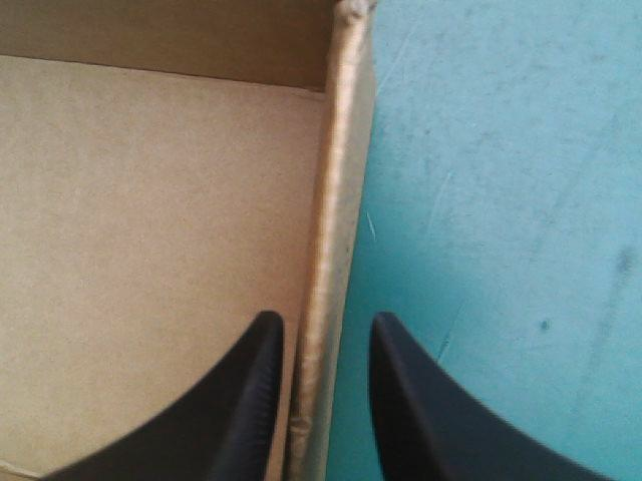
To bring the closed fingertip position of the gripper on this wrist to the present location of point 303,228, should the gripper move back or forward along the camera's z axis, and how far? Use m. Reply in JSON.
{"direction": "forward", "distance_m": 0.075}

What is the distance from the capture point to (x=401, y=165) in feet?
0.634

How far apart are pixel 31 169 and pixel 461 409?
20.0cm

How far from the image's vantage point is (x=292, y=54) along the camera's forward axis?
0.149m

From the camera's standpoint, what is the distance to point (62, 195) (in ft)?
0.682

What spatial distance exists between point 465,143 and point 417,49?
0.041 meters

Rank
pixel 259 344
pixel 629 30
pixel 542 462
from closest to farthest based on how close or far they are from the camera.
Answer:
pixel 542 462 < pixel 259 344 < pixel 629 30

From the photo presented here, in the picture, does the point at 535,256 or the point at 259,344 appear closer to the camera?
the point at 259,344

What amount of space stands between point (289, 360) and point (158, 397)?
0.057m

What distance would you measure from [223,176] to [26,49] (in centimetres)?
9.0

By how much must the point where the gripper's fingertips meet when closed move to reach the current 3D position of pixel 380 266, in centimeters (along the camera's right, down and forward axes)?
(2.3, -1.3, 7.3)

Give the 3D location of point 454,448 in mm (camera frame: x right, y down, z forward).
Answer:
(18, 31, 67)

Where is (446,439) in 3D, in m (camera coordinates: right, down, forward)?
(0.018, 0.031, 0.070)

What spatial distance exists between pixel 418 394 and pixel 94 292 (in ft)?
0.544

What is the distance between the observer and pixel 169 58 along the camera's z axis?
0.588ft

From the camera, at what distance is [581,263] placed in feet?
0.613

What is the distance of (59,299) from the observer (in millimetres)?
209

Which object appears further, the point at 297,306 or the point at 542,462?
the point at 297,306

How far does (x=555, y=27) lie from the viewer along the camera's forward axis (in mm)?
186

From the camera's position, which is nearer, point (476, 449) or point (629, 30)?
point (476, 449)

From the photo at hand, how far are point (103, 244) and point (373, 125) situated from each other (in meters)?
0.121

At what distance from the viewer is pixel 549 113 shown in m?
0.187

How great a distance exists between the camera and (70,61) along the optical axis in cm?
20.6

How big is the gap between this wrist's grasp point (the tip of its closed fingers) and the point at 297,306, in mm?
77

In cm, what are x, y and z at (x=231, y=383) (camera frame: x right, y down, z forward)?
(-1.5, 2.9, 8.5)

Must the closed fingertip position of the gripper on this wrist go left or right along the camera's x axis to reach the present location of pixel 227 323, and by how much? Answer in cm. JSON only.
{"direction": "left", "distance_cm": 3.9}

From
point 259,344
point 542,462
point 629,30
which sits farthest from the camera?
point 629,30
